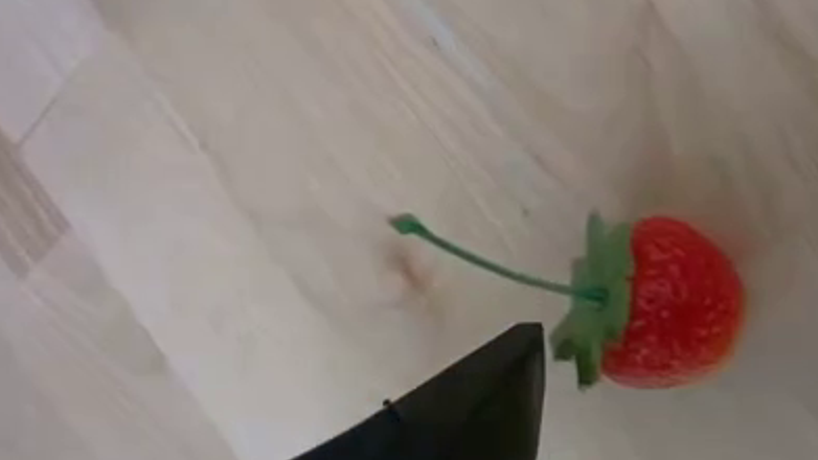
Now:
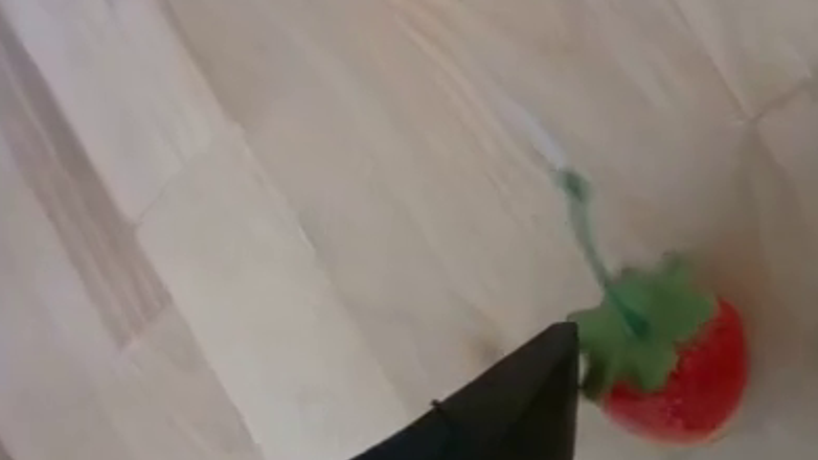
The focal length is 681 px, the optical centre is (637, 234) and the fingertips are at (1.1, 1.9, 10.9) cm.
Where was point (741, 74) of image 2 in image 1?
out of view
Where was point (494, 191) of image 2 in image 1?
[389, 82]
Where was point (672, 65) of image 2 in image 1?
out of view
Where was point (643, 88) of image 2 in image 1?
out of view
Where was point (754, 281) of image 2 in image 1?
[661, 169]
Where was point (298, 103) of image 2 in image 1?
[176, 2]
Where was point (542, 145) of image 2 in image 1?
[434, 29]
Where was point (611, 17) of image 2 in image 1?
out of view
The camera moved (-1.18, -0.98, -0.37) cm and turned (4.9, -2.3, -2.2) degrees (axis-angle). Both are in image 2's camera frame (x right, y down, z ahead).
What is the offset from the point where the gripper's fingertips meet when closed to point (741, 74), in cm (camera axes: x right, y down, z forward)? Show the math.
Match in image 1: out of view, so can't triangulate
Estimated depth ≈ 11.1 cm
Right of the camera = (x - centre x) * depth / focal length = (741 - 637) * 11.1 / 681 = 1.7 cm
Down from the camera = (y - centre y) * depth / focal length = (74 - 234) * 11.1 / 681 = -2.6 cm
Offset = (right, down, depth) - fingertips = (1.7, -2.6, 11.1) - (1.1, 1.9, 10.9) = (0.6, -4.5, 0.2) cm
Between the fingers? no
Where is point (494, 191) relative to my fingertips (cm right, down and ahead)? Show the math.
Match in image 1: (389, 82)
Lens distortion: small
Corrected for the turn = (389, 82) rotated by (-4.9, 2.3, 2.2) degrees = (428, 135)
Shift in x = 428 - 494 = -66 px
Pixels from centre = 428 - 637 = -209 px
Depth = (focal length * move right - pixels from centre * move ahead) / shift = (681 * (-1.18) - (-209) * (-0.37)) / (-66) = (-803.58 - 77.33) / (-66) = -880.91 / (-66) = 13.3 cm
Right of the camera = (x - centre x) * depth / focal length = (494 - 637) * 13.3 / 681 = -2.8 cm
Down from the camera = (y - centre y) * depth / focal length = (191 - 234) * 13.3 / 681 = -0.8 cm
Offset = (right, down, depth) - fingertips = (-2.8, -0.8, 13.3) - (1.1, 1.9, 10.9) = (-3.9, -2.7, 2.4) cm
Between the fingers? no
